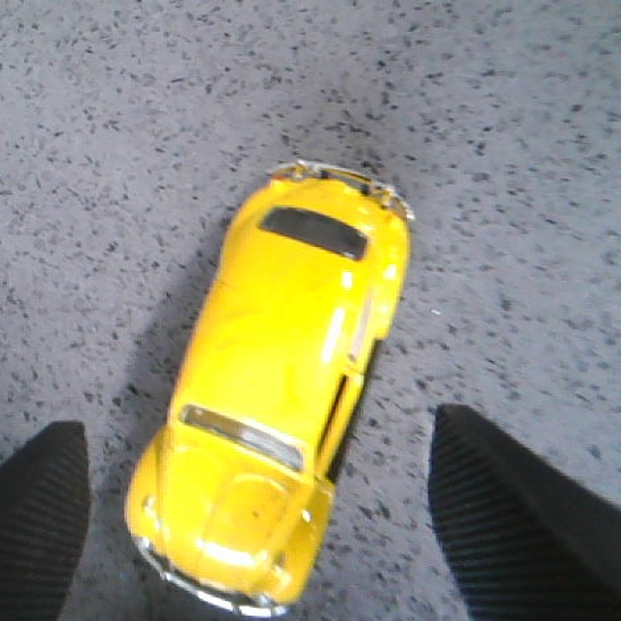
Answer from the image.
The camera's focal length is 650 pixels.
distance the speckled grey table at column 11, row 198 and the yellow beetle at column 278, row 385
Give it in millimeters. Digits only.
Answer: 116
The yellow beetle width in millimeters? Digits only.
Answer: 43
Looking at this photo, is the speckled grey table or the yellow beetle farther from where the picture was taken?
Answer: speckled grey table
From the image, estimate how long the yellow beetle really is. Give it in millimeters. Digits only.
Answer: 120
